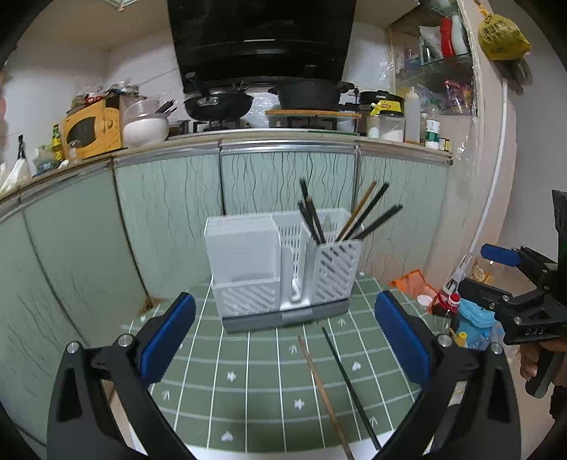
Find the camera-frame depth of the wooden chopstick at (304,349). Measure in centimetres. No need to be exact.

about 32 centimeters

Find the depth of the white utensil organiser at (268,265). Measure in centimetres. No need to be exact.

about 32 centimeters

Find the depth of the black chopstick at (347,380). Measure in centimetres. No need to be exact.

about 26 centimeters

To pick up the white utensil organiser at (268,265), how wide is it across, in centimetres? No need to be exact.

about 17 centimeters

